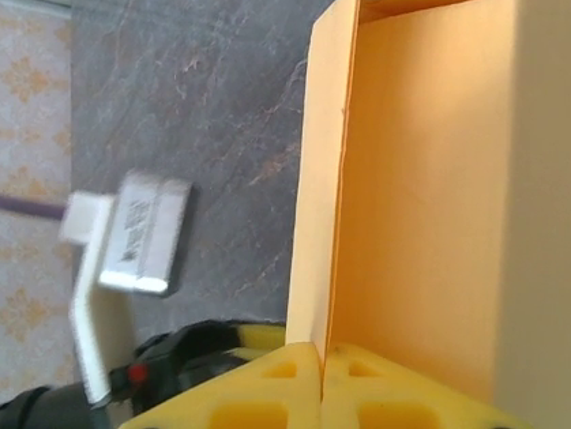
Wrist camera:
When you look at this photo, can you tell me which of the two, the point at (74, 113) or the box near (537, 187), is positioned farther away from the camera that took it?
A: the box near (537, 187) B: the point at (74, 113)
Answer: B
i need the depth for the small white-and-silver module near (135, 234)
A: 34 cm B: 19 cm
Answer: B
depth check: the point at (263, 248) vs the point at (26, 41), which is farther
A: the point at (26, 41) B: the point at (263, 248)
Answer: A
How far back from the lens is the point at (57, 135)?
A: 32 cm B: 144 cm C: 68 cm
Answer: C
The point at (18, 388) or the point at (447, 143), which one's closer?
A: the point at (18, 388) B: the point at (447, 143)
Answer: B
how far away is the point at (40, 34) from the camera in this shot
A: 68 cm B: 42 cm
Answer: A
